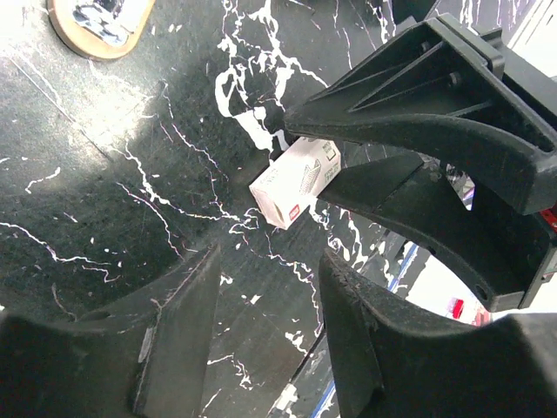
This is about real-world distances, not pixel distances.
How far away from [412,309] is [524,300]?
104 millimetres

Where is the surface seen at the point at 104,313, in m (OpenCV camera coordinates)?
(-0.037, 0.023, 0.075)

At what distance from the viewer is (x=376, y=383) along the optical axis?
0.066 meters

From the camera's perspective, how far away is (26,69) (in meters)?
0.108

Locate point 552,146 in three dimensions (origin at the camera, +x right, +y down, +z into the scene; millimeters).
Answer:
(79, -18, 95)

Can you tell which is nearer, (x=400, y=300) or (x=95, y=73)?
(x=400, y=300)

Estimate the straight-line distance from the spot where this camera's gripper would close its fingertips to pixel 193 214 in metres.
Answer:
0.044

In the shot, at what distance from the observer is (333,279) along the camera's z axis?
0.111m

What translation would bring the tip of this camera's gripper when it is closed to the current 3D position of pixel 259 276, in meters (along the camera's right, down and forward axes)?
(-0.006, 0.022, 0.064)

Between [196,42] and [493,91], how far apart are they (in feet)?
0.382

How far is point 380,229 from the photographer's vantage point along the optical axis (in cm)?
31.5

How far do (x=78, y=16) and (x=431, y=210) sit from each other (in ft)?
0.575

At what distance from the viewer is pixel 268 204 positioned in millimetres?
185

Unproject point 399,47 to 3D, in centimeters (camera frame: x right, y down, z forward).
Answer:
(6.0, -7.7, 15.9)

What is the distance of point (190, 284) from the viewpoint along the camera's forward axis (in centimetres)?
9.8

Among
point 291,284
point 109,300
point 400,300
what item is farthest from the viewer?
point 291,284

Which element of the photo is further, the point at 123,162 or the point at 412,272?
the point at 412,272

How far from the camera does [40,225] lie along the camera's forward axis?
0.122 m

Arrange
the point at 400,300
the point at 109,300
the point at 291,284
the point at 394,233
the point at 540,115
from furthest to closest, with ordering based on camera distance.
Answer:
the point at 394,233, the point at 291,284, the point at 109,300, the point at 540,115, the point at 400,300

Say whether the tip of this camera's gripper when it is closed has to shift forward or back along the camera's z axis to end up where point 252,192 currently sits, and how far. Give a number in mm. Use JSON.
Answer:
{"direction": "forward", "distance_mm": 39}

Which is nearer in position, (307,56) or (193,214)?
(193,214)

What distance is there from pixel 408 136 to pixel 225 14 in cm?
9.6

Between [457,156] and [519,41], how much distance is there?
0.487 metres

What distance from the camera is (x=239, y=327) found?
0.213m

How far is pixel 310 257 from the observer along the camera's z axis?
0.246m

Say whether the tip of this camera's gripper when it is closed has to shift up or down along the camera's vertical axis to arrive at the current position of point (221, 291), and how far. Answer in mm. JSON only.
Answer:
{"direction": "down", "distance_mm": 26}

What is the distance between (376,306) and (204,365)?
0.069 meters
